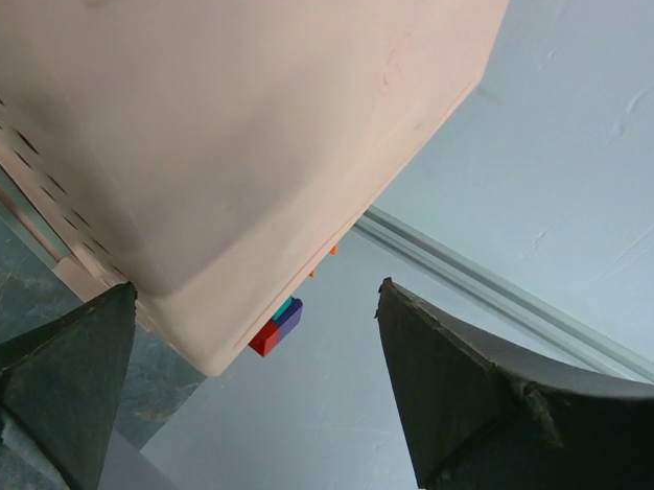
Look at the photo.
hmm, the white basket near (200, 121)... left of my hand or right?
left
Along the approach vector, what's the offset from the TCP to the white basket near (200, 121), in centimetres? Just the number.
2
